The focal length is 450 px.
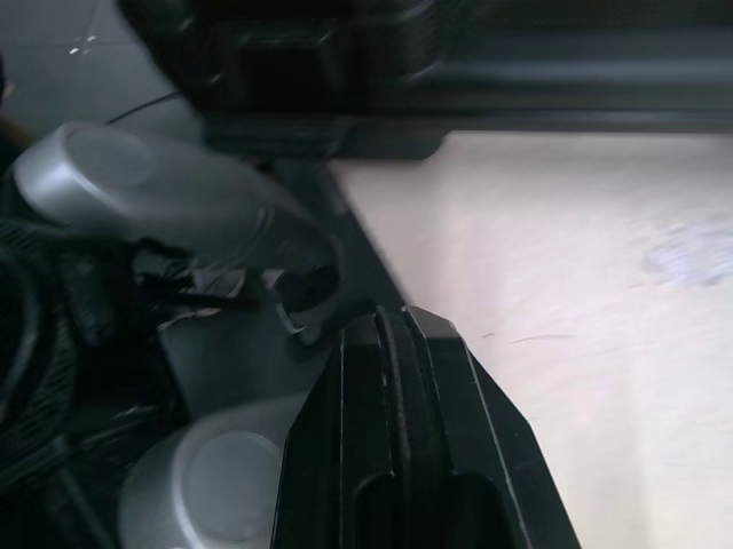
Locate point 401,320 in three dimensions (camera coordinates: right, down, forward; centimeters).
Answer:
(0.6, 0.9, 8.5)

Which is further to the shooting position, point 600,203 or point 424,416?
point 600,203

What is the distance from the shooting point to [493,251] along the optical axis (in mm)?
135

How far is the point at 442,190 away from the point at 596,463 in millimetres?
87

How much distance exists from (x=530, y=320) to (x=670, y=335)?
0.036 metres

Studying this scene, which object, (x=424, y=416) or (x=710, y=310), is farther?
(x=710, y=310)

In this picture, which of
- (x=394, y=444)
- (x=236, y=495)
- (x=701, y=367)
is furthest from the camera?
(x=701, y=367)

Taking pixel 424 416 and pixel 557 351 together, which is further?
pixel 557 351

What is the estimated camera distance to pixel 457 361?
7.1cm

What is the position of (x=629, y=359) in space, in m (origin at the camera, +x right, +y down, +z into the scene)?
(0.069, 0.022, 0.119)

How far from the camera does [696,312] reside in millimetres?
119

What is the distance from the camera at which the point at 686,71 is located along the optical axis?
0.336 ft

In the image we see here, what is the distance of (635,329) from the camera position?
0.397ft

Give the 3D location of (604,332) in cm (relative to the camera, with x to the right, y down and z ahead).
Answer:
(6.4, 1.6, 12.2)

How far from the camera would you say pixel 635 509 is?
10.9 centimetres

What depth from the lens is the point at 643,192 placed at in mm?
130

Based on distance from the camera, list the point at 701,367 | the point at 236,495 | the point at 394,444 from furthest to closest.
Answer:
the point at 701,367 → the point at 236,495 → the point at 394,444

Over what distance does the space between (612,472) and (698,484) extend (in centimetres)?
1.9

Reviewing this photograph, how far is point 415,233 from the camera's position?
0.464 ft

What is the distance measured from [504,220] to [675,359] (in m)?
0.059

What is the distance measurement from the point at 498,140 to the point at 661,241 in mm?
56

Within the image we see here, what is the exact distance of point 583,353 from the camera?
12.2 centimetres

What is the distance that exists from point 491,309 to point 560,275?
0.022m
